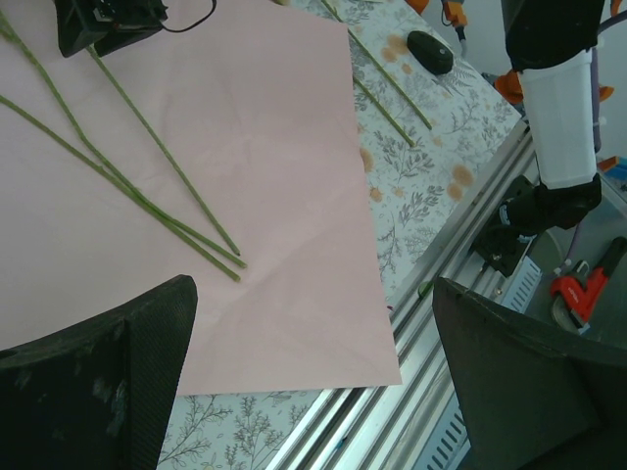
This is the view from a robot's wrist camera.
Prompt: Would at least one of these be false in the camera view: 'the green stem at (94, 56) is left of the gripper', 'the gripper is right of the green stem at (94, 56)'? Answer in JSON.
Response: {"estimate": "no"}

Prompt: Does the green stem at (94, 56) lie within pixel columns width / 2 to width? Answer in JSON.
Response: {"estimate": "no"}

